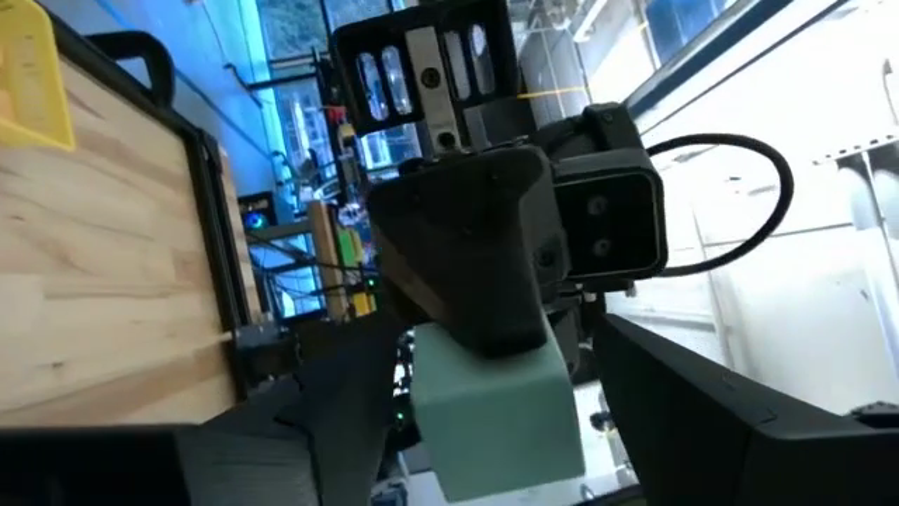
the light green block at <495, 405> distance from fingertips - 2.5 cm
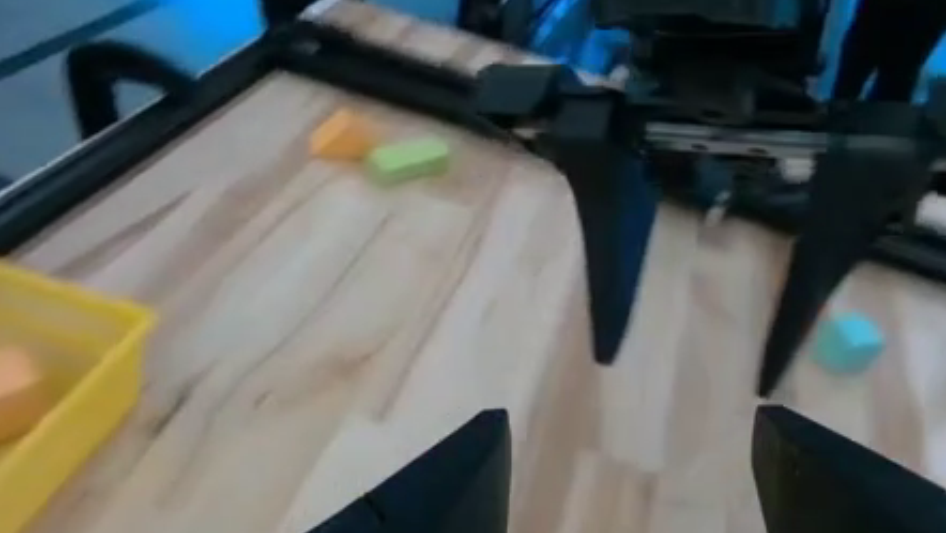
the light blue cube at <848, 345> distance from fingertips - 42.1 cm
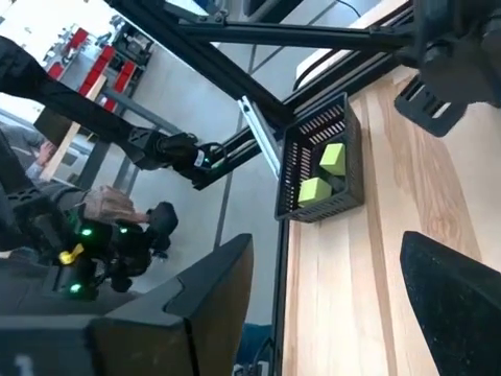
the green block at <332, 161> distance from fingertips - 32.1 cm
